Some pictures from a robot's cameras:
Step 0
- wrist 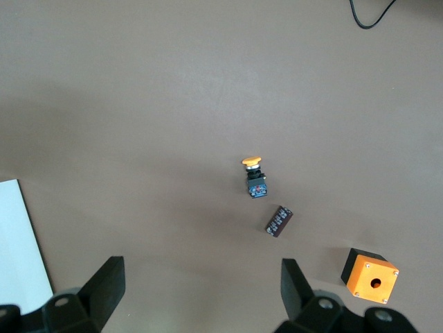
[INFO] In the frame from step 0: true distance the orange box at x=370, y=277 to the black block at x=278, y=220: 21.3 cm
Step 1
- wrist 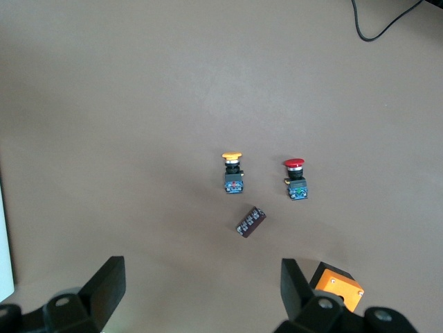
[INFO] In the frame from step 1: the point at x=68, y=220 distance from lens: 58.5 cm
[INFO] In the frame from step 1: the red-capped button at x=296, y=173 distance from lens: 52.7 cm
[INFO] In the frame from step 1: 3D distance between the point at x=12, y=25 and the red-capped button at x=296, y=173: 64.0 cm
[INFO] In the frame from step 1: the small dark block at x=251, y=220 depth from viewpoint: 54.1 cm
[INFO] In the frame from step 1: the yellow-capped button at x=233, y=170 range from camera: 53.2 cm
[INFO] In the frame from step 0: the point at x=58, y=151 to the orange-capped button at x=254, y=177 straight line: 41.9 cm
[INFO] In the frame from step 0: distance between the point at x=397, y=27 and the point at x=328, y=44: 13.5 cm
